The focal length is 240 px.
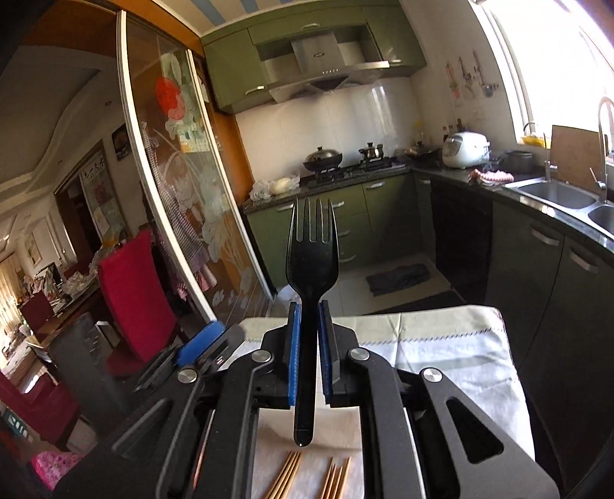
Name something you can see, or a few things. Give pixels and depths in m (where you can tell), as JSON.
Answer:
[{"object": "pale cloth", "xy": [453, 345], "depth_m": 0.332}, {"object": "glass sliding door", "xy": [184, 215]}, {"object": "red chair", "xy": [130, 291], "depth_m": 0.849}, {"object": "sink", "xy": [556, 194]}, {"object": "black plastic fork", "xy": [311, 265], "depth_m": 0.130}]

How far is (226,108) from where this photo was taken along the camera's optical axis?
158.1 cm

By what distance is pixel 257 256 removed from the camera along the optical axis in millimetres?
1870

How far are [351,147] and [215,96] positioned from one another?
1.259 metres

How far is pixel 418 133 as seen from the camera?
1.845 m

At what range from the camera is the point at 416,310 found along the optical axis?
4.468 feet

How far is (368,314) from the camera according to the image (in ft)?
4.939

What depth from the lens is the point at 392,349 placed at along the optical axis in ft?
1.245

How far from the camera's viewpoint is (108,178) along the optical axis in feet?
6.947

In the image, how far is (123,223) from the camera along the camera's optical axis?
7.764ft

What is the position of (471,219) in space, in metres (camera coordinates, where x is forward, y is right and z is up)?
(0.923, 0.798, 0.162)

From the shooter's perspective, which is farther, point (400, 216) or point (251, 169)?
point (251, 169)

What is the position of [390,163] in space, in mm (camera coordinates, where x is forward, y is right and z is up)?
(1737, 697, 733)

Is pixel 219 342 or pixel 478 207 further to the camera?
pixel 478 207

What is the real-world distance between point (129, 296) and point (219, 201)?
802 millimetres

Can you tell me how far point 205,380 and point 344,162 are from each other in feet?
7.089

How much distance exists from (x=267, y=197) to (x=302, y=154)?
0.556 meters

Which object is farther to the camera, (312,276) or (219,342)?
(219,342)
